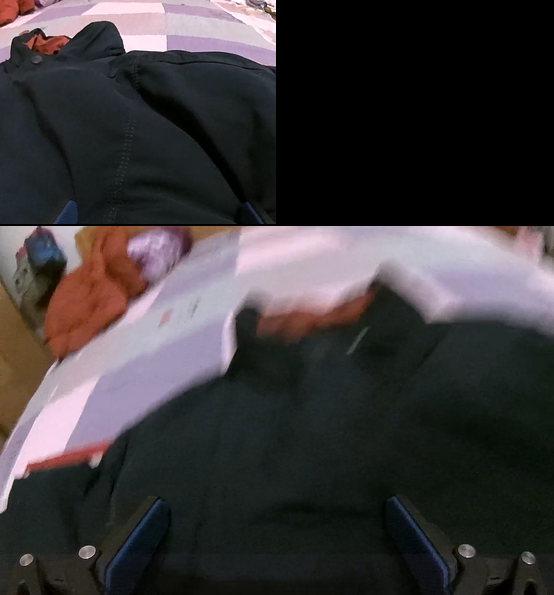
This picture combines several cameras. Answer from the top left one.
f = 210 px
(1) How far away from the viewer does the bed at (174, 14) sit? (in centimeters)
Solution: The depth is 68.9 cm.
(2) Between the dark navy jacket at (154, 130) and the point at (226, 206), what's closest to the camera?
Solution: Should be the point at (226, 206).
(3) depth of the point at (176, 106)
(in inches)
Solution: The depth is 5.2 in.
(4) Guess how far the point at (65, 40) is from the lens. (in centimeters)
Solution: Somewhere near 36.8 cm.
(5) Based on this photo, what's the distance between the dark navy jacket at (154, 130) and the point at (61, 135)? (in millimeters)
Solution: About 60 mm apart.
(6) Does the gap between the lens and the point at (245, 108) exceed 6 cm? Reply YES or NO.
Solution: YES
